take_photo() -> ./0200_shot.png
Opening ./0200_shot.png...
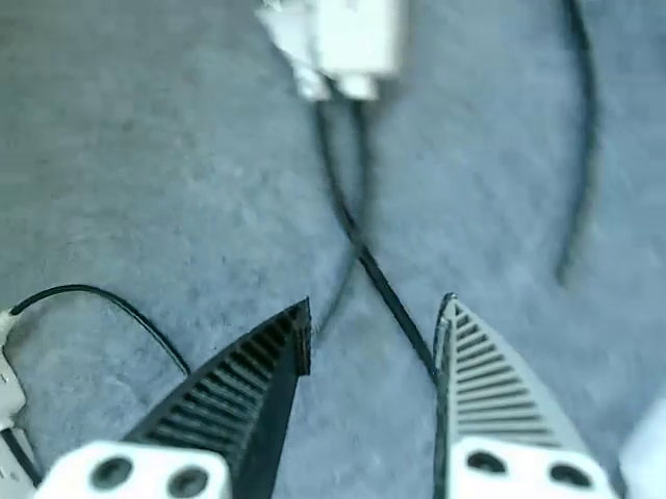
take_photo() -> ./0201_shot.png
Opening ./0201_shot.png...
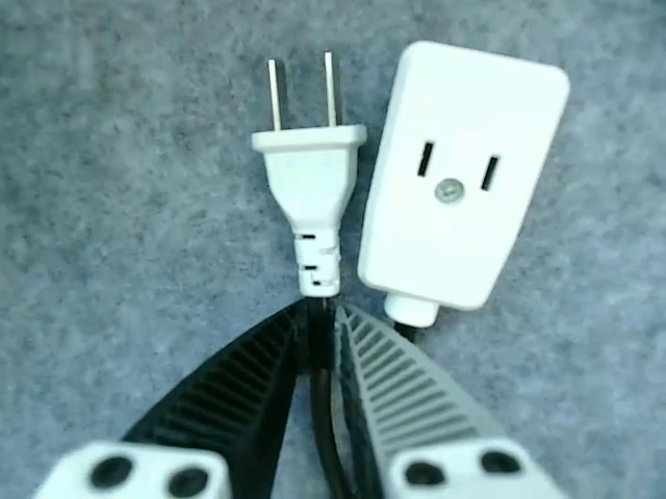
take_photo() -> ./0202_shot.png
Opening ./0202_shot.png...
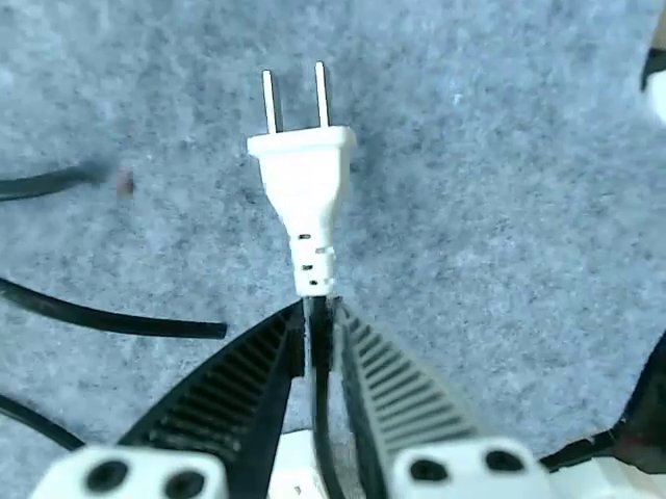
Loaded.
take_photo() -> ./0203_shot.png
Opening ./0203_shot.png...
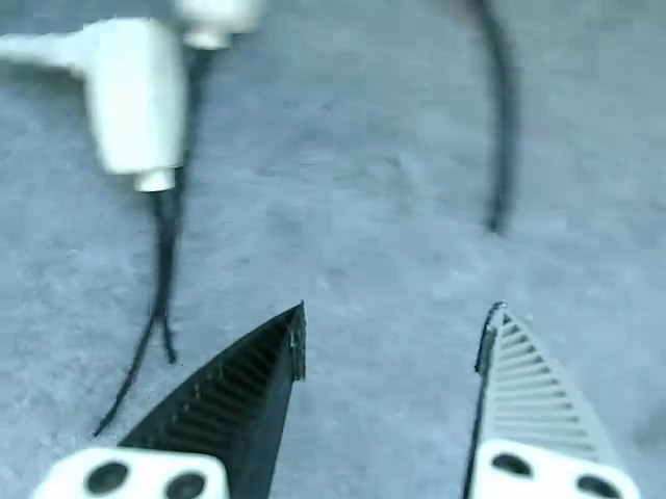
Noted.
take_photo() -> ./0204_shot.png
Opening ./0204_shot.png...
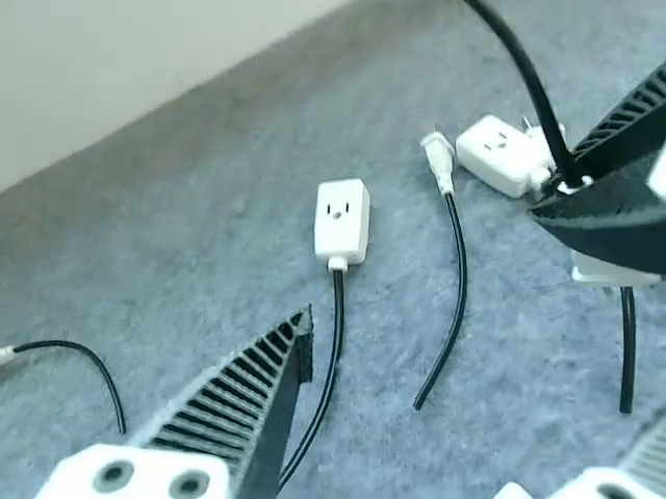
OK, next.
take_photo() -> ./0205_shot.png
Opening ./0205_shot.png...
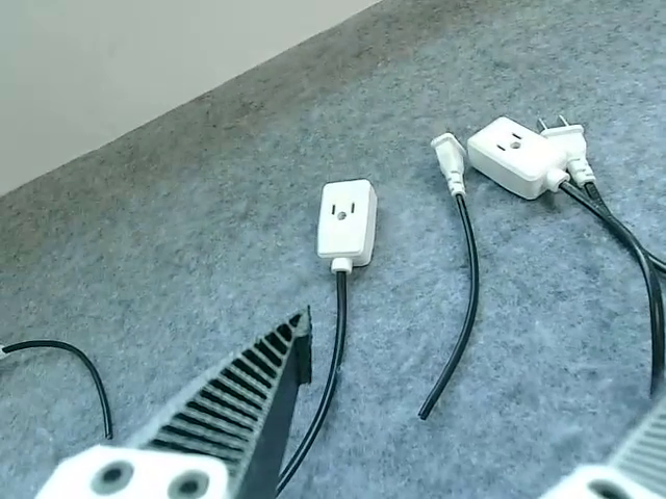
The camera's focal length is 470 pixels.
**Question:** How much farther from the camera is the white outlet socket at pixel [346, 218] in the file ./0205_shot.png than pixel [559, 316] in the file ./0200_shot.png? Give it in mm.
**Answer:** 98 mm.

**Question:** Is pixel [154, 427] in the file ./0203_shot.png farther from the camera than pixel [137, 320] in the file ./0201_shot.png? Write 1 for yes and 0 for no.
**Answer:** 0

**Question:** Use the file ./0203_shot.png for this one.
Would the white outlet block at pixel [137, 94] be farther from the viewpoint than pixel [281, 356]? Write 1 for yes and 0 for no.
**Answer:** 1

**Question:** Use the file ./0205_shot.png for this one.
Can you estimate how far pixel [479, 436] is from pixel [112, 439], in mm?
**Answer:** Approx. 187 mm.

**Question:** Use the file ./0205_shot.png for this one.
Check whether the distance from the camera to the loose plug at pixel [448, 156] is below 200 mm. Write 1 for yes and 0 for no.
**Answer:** 0

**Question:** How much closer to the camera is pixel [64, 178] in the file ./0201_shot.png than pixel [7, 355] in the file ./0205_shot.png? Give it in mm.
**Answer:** 202 mm.

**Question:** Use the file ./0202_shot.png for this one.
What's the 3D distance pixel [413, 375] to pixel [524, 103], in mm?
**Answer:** Approx. 69 mm.

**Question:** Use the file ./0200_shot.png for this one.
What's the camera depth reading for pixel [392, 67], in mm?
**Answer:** Approx. 164 mm.

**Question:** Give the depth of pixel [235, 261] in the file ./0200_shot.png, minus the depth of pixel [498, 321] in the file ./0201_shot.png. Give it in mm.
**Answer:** 110 mm.

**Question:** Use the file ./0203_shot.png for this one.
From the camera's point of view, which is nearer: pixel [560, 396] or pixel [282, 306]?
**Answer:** Pixel [560, 396].

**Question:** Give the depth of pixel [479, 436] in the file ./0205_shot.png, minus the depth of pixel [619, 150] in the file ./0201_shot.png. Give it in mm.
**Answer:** 104 mm.

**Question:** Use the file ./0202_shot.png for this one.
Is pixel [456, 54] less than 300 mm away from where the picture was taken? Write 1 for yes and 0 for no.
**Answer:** 1

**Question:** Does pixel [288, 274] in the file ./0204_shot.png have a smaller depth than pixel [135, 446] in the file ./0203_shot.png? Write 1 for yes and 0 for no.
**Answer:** 0

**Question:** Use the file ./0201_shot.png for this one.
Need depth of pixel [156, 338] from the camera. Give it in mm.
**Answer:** Approx. 115 mm.

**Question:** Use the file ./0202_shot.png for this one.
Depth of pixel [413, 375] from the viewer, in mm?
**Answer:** Approx. 97 mm.

